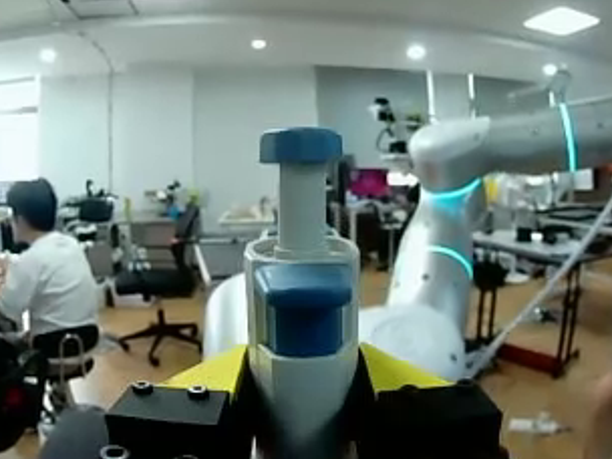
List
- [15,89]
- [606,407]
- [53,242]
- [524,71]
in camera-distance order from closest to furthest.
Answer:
1. [606,407]
2. [53,242]
3. [15,89]
4. [524,71]

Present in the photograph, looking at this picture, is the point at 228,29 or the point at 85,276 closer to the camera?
the point at 85,276

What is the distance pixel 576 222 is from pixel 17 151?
6.260m

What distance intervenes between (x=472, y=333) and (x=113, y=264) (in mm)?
3104

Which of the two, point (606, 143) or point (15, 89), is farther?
point (15, 89)

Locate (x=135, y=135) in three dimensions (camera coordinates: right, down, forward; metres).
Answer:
(-2.012, -1.077, 4.689)

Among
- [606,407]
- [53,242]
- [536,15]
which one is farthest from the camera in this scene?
[536,15]

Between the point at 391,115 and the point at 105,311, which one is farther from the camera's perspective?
the point at 105,311

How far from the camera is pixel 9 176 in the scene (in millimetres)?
4603

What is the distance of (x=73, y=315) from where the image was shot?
5.094 feet

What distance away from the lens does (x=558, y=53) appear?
4.272 m

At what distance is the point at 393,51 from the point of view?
4.614 meters

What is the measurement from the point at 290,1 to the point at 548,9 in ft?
7.850

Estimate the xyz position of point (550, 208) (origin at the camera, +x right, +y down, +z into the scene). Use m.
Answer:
(2.619, -0.172, 4.056)

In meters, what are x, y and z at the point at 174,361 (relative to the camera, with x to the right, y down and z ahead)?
(-0.826, 0.851, 2.543)

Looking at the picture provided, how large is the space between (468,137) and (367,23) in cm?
362.1

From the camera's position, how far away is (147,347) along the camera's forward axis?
273.6 centimetres

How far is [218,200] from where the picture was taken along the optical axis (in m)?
4.992

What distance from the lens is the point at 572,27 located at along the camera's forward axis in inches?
135.46

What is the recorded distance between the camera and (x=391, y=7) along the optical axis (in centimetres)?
344.2

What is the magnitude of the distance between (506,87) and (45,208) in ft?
20.774

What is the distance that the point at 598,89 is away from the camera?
512.1 cm

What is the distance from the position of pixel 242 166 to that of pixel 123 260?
6.268 ft
